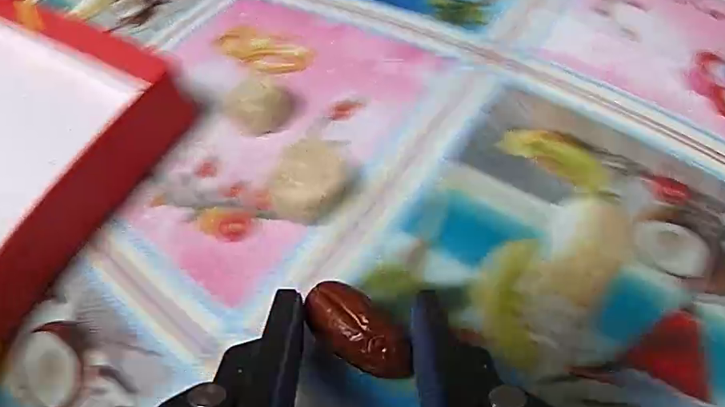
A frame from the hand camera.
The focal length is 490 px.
Q: The brown date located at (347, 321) is fixed in place. Closer to the camera or farther from it: which way does the red-rimmed white tray located at (0, 129) have to go to reach it?
A: closer
Q: Assuming the brown date stays put, should the red-rimmed white tray located at (0, 129) be carried down or up in the picture to reach it?
A: down
Q: Which horizontal direction does the red-rimmed white tray located at (0, 129) take toward the brown date in this image, right or left?
A: right
